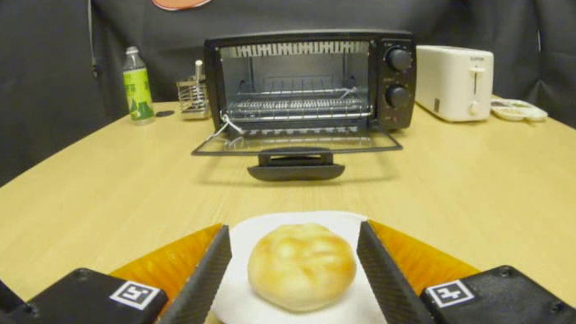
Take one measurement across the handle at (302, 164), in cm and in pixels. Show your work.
True size: about 9.3 cm
Edges: (258, 164), (338, 164)
Size in pixels = 338 - 258 = 80 px
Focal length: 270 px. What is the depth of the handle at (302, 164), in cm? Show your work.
Depth = focal length * true size / size in pixels = 270 * 9.3 / 80 = 31.4 cm
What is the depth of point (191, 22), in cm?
76.1
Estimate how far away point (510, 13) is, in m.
0.710
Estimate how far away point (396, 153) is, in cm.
37.9
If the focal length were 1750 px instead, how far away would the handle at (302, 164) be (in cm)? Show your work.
Depth = focal length * true size / size in pixels = 1750 * 9.3 / 80 = 203.4 cm
